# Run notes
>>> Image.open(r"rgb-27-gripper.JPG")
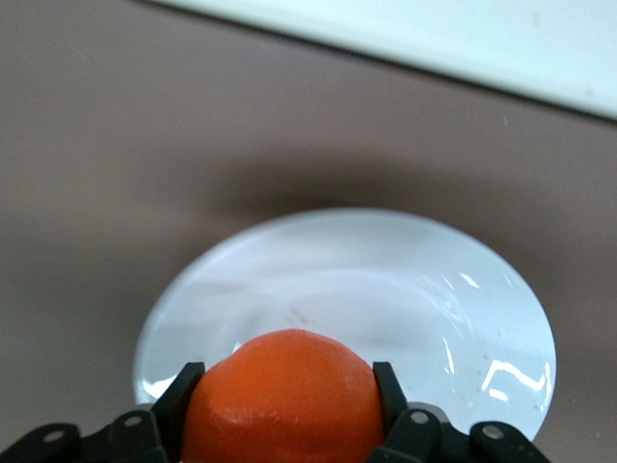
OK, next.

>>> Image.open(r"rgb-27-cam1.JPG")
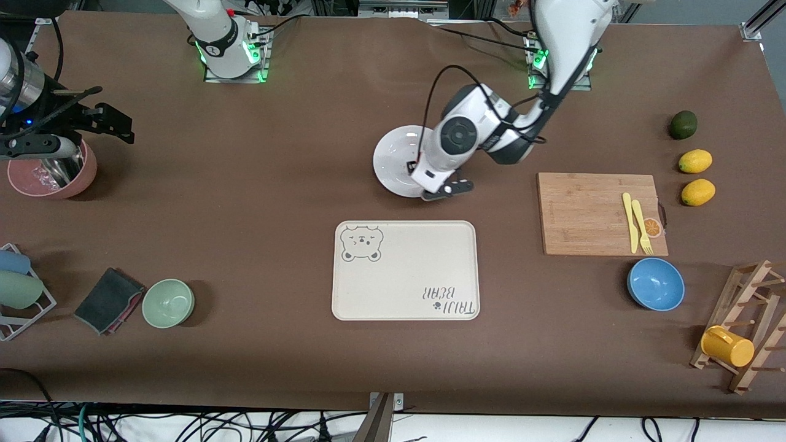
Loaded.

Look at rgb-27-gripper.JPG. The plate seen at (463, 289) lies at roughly 21 centimeters from the camera.
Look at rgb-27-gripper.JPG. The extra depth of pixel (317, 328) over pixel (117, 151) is 4 centimeters.
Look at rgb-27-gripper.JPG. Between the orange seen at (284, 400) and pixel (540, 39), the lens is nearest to the orange seen at (284, 400).
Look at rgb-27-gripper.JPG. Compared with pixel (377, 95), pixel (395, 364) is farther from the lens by 6 centimeters.
